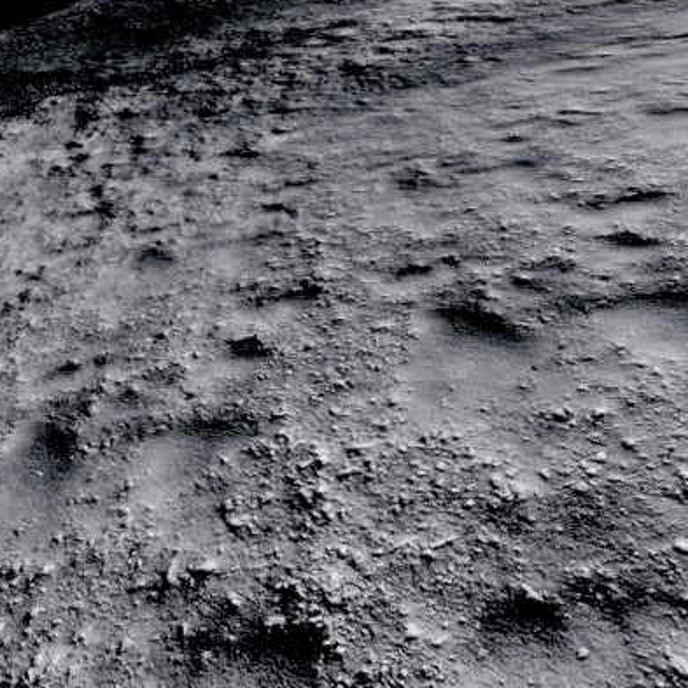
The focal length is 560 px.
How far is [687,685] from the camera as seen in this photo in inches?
92.8

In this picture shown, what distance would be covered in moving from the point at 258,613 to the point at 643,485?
2442 mm

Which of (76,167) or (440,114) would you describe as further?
(76,167)

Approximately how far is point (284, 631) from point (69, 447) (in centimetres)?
320

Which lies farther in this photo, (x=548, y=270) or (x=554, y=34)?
(x=554, y=34)

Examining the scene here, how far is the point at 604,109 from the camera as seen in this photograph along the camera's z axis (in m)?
8.85

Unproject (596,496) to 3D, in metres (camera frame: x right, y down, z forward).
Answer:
(1.55, 0.93, 3.26)

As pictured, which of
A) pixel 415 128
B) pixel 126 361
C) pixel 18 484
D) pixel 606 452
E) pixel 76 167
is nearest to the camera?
pixel 606 452

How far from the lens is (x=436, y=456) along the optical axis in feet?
13.0

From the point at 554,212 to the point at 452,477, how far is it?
13.2 feet

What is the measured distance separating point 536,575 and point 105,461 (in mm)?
3802

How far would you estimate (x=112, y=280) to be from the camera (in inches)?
347

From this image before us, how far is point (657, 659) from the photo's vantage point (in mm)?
2479

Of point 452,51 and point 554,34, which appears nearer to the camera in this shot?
point 554,34

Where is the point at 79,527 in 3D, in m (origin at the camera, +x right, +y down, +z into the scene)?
(-1.97, 1.40, 4.62)

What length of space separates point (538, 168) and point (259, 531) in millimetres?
6205

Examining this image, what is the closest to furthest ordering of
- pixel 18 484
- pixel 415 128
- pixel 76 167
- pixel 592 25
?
pixel 18 484
pixel 415 128
pixel 592 25
pixel 76 167

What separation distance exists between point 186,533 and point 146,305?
13.8 ft

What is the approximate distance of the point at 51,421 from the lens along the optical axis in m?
6.05

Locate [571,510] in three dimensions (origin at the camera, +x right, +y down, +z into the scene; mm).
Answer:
(1386, 1008, 3243)

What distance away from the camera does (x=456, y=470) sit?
380 centimetres

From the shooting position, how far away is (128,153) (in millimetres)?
16171

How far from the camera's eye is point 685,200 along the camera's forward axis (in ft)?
18.8
